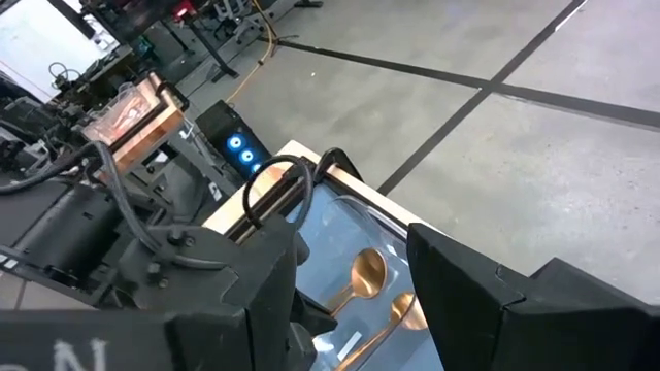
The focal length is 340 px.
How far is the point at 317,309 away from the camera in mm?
354

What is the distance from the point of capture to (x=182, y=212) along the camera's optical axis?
2184mm

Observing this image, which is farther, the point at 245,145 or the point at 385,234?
the point at 245,145

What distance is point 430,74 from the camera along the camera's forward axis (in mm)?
2101

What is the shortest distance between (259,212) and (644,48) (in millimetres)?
1830

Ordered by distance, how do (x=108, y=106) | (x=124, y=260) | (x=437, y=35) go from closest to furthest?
(x=124, y=260)
(x=108, y=106)
(x=437, y=35)

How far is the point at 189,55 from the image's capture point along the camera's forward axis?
4.81m

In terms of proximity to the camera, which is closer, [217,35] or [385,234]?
[385,234]

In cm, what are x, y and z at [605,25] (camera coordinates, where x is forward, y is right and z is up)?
(164.6, 138.0, 78.0)

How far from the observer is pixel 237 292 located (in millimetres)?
62

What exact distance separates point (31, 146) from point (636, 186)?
339.6 cm

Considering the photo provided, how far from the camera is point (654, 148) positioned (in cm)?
117.6

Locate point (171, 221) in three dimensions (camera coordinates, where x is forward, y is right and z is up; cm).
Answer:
(25.1, -11.7, -2.9)

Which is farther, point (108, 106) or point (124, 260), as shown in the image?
point (108, 106)

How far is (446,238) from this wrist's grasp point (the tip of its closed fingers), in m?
0.03

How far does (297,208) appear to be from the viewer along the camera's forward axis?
621 mm

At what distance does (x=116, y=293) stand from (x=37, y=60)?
439.5 centimetres

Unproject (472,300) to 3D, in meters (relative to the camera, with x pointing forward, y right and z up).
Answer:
(0.070, 0.030, -0.025)

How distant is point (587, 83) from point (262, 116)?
2.26m

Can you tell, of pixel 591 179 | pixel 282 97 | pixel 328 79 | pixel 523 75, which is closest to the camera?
pixel 591 179

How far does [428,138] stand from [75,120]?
69.48 inches

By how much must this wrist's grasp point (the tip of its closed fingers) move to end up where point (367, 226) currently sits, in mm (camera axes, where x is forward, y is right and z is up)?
(402, 50, -48)

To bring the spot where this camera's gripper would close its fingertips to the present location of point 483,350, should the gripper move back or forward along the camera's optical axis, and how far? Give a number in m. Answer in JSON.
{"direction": "back", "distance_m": 0.042}

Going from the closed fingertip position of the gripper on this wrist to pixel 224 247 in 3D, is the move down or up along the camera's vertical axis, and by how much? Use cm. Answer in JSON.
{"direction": "down", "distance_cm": 2.3}

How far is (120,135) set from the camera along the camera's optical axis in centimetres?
148.9

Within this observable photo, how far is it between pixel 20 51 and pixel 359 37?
10.941 ft

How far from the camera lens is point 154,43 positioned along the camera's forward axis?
4.60 meters
